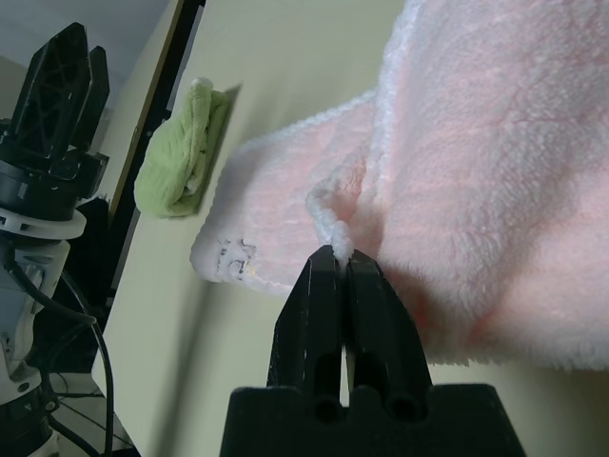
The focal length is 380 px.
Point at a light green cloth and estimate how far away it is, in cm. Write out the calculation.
Position in the image: (181, 151)
Edge pixels: (158, 216), (205, 85)
Size in pixels = √((205 - 158)² + (216 - 85)²) = 139 px
Actual size ≈ 15.6 cm
Depth = focal length × actual size / size in pixels = 380 × 15.6 / 139 = 42.6 cm
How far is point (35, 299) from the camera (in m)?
0.233
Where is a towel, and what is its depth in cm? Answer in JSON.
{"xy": [461, 171], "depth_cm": 11.4}
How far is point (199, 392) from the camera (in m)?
0.292
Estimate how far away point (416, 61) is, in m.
0.145
